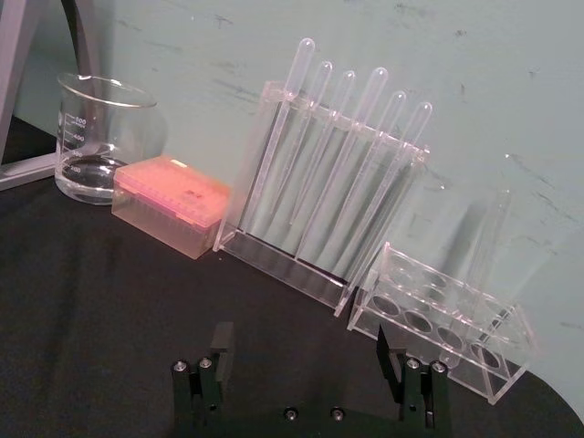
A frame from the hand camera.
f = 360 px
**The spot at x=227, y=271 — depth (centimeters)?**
Roughly 37.2 centimeters.

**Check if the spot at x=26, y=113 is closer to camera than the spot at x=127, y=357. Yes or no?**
No.

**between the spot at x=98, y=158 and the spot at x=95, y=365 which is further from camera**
The spot at x=98, y=158.

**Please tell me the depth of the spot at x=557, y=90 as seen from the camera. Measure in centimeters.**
Roughly 30.6 centimeters.

